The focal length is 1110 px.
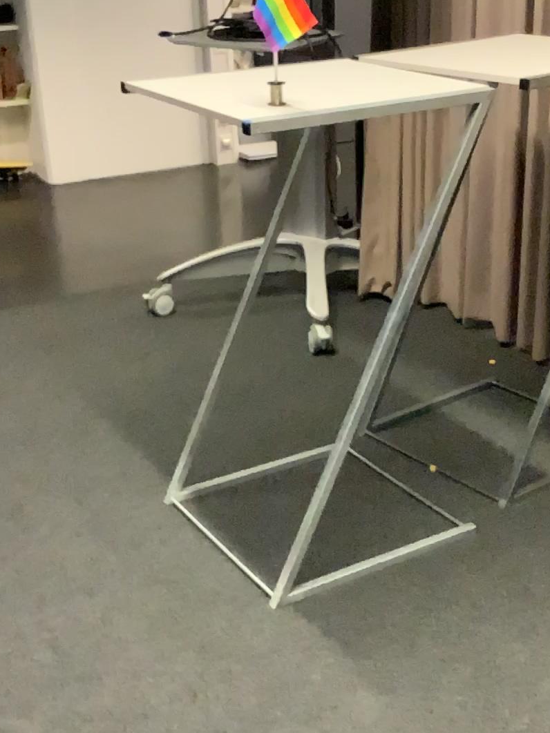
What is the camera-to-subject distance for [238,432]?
10.8ft

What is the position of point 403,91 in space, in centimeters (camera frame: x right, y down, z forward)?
(27, -57, 228)

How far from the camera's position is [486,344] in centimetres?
389

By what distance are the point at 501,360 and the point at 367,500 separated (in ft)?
3.46

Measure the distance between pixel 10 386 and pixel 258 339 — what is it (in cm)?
89

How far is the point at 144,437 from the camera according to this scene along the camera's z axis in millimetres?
3327

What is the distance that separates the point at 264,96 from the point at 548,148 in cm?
153

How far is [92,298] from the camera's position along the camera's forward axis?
4565 mm

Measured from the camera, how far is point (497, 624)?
2.41 m

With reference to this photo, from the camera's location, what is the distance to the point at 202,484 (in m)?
3.01

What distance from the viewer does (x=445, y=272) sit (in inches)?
160

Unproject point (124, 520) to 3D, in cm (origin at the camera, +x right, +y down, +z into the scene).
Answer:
(-39, 40, 289)

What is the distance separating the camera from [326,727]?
213 cm

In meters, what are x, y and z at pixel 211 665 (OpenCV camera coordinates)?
(-0.13, 0.63, 2.33)

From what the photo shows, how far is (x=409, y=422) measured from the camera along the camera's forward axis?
3.34m
